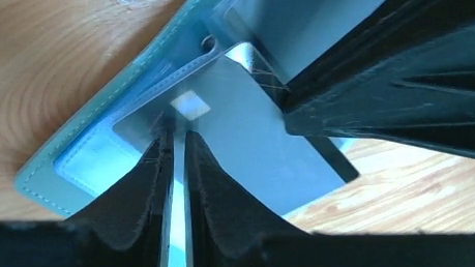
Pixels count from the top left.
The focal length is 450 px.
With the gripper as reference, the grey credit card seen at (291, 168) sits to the right.
